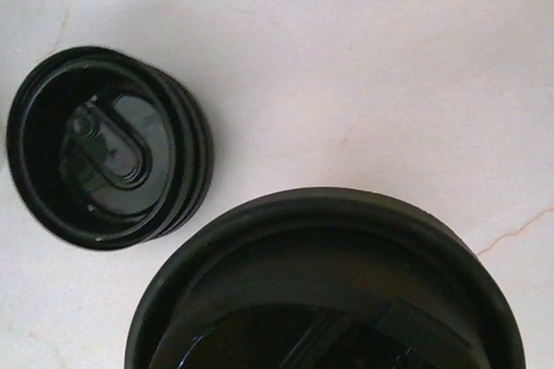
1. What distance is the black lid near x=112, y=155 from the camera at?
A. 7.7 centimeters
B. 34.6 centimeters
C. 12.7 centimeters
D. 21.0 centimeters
D. 21.0 centimeters
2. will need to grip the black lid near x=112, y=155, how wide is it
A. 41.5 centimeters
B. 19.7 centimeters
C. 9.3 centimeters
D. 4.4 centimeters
C. 9.3 centimeters
